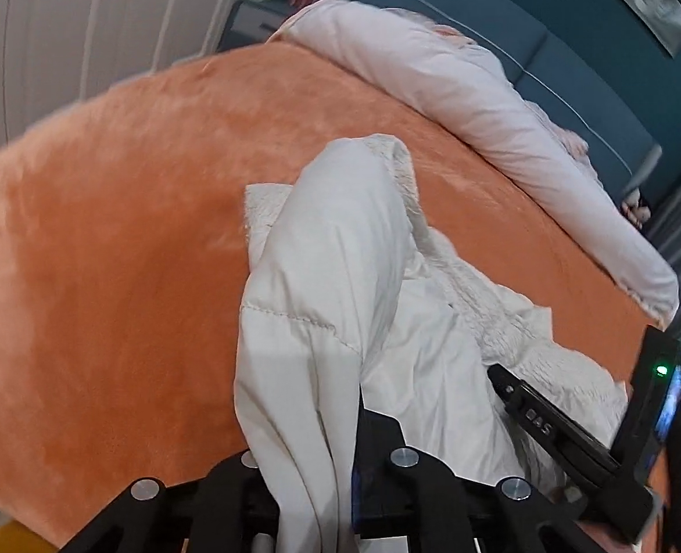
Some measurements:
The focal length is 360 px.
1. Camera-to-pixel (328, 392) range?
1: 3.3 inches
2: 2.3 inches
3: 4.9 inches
1: 3.3 inches
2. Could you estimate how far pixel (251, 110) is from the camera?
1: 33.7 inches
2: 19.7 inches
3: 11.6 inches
2: 19.7 inches
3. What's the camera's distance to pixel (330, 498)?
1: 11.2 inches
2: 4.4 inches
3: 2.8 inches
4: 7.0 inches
3: 2.8 inches
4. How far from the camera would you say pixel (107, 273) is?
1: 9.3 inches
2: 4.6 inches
1: 9.3 inches
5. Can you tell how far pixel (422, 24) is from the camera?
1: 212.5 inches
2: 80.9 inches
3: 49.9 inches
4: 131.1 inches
3: 49.9 inches
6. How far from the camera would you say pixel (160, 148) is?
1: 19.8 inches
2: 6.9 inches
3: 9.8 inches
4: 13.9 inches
4: 13.9 inches
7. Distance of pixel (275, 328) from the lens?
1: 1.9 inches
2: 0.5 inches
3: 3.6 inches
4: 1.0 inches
3: 3.6 inches
